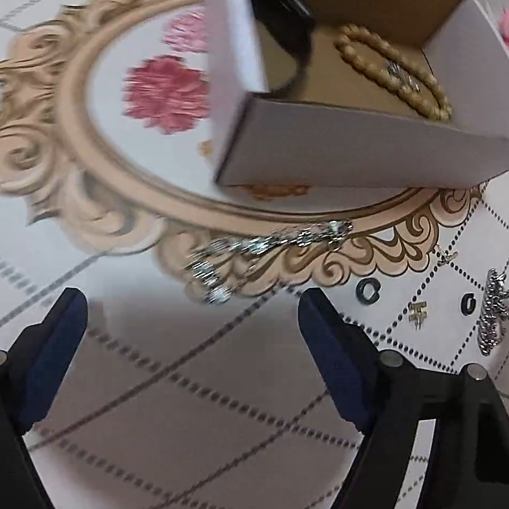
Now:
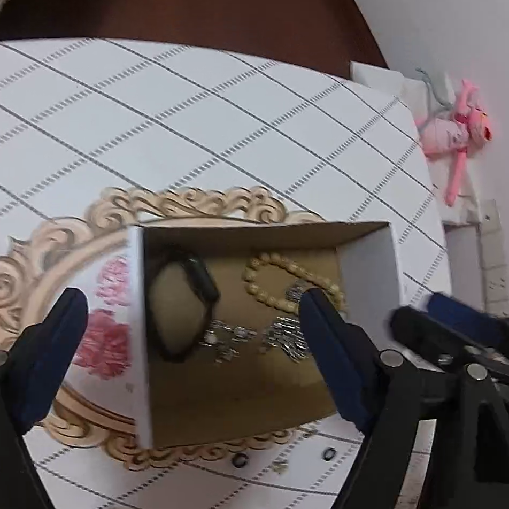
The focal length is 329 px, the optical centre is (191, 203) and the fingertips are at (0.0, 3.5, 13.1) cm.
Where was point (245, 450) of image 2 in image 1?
[374, 273]
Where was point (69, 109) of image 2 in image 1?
out of view
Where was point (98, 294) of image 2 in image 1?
[164, 41]
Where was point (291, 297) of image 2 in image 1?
[392, 71]
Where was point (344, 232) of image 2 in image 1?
[429, 1]
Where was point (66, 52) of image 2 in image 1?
out of view
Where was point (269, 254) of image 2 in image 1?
[358, 27]
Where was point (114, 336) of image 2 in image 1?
[184, 82]
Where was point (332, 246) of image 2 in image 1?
[418, 45]
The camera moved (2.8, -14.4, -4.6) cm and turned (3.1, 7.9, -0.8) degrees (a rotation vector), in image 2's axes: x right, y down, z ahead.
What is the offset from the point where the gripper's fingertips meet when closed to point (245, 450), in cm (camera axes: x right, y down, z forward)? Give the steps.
Match in image 1: (374, 273)
Lens distortion: too large to triangulate
Estimated depth ≈ 19.6 cm
Right of the camera ≈ 4.2 cm
Down from the camera ≈ 18.8 cm
From the fingertips = (right, down, depth) - fingertips = (4.2, 18.8, 19.6) - (0.0, 3.5, 13.1) = (4.2, 15.3, 6.5) cm
Would closing now pinch that exact spot? no
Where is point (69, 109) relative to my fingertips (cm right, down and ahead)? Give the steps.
Match in image 1: out of view, so can't triangulate
Estimated depth ≈ 25.5 cm
Right of the camera ≈ -10.2 cm
Down from the camera ≈ -7.8 cm
From the fingertips = (right, down, depth) - fingertips = (-10.2, -7.8, 25.5) - (0.0, 3.5, 13.1) = (-10.2, -11.3, 12.4) cm
Would closing now pinch that exact spot? no
